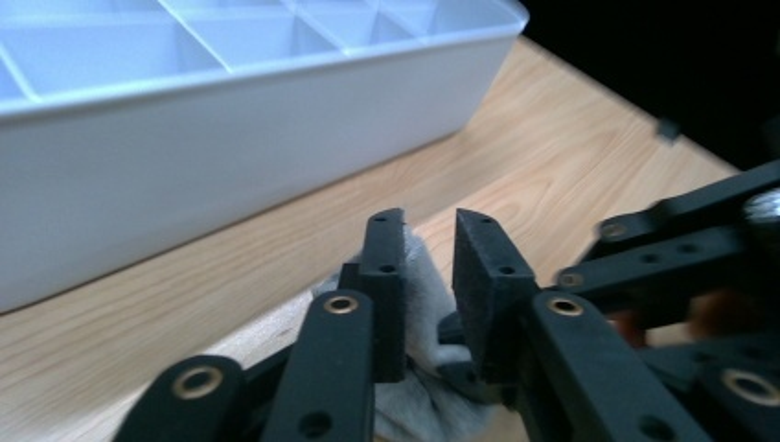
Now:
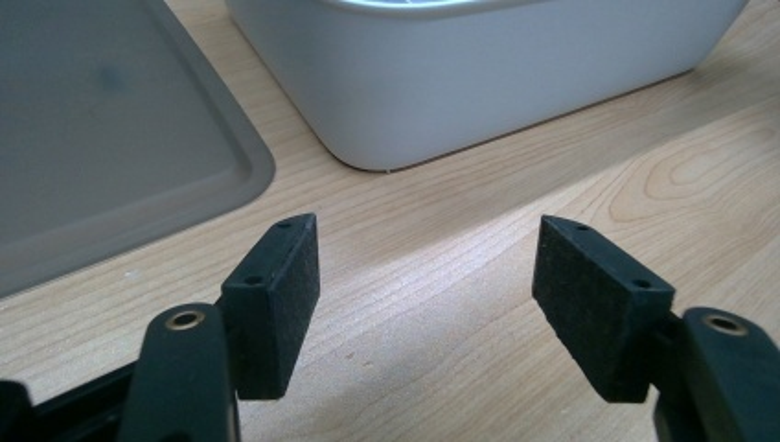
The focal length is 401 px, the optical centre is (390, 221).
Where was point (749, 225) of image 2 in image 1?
hidden
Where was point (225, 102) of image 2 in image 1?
out of view
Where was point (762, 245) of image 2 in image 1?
hidden
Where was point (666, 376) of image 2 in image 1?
on the gripper
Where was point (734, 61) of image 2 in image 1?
[500, 121]
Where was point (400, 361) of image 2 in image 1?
out of view
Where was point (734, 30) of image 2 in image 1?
[507, 85]
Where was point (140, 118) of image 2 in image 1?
out of view
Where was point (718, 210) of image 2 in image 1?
hidden
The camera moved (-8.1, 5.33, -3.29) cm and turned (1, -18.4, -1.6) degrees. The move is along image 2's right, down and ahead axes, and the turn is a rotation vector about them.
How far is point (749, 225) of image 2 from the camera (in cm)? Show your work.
Match in image 1: hidden, so can't triangulate
Depth by eye ~ 18.6 cm
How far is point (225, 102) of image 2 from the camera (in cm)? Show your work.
Match in image 1: out of view, so can't triangulate
Depth by eye ~ 21.6 cm
